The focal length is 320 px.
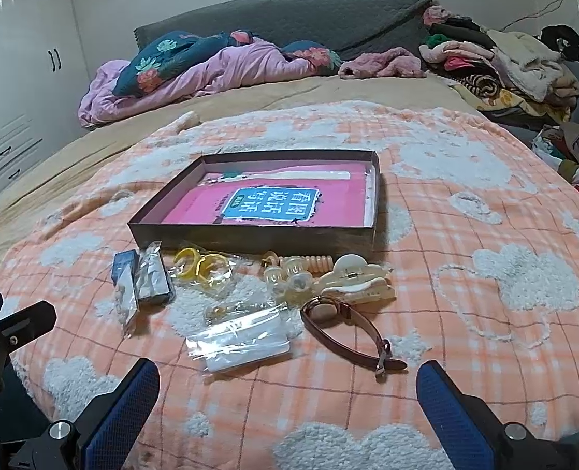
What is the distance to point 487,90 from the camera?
129.9 cm

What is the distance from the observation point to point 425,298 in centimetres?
27.1

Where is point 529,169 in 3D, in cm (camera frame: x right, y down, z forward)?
(44.6, -14.0, 46.2)

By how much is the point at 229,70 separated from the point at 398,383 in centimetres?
164.7

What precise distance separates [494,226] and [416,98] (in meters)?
0.798

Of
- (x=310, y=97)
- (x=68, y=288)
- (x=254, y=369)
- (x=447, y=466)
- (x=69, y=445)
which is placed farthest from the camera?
(x=310, y=97)

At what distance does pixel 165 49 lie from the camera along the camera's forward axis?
4.712ft

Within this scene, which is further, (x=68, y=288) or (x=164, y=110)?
(x=164, y=110)

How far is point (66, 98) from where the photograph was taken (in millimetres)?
2135

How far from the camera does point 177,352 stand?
263mm

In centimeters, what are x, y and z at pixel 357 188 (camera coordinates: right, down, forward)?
(9.9, -7.0, 45.8)

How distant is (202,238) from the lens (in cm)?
35.6

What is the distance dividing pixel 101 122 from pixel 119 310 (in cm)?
169.6

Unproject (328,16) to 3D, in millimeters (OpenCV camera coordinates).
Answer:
(258, -1479, 1757)

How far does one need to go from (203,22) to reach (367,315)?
7.937ft

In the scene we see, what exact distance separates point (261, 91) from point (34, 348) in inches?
51.46

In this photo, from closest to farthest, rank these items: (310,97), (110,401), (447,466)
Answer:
(110,401) → (447,466) → (310,97)

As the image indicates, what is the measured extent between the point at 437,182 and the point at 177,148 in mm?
595

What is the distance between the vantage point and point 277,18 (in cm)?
181.6

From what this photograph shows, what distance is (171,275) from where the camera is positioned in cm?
34.6

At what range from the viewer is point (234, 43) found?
1670 millimetres

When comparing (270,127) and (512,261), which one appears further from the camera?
(270,127)

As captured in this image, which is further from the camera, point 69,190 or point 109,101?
point 109,101
